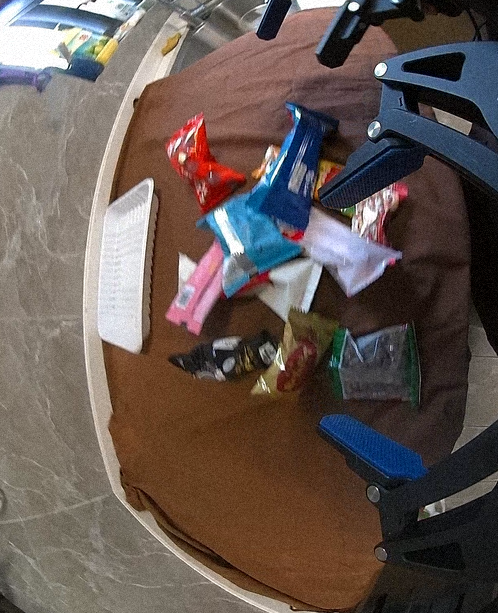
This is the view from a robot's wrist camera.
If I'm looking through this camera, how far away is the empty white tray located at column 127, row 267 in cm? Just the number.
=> 39.2
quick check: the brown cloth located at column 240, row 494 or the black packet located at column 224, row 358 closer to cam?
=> black packet
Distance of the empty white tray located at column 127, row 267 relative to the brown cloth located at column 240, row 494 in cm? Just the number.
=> 39.3
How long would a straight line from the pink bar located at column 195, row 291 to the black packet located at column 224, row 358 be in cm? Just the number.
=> 6.8
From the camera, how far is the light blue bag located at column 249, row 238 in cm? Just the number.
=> 19.1
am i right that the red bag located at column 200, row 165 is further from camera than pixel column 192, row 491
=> No.
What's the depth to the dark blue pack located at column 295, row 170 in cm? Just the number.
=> 17.7
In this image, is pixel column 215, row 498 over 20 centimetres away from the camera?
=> Yes.
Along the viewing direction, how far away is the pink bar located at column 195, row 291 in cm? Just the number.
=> 23.3
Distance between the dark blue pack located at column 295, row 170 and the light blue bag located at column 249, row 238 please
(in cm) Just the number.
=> 6.9
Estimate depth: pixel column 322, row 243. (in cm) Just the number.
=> 16.9
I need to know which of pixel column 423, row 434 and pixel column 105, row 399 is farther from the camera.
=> pixel column 105, row 399
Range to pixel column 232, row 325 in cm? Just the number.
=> 26.1
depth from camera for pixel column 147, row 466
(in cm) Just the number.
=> 38.3
